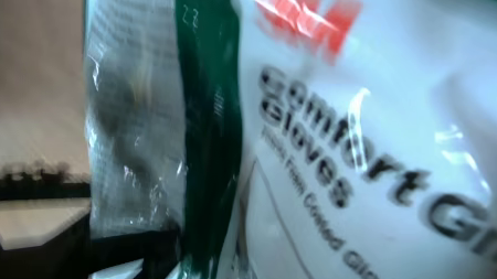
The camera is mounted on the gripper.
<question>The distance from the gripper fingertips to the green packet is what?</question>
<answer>2.6 inches.</answer>
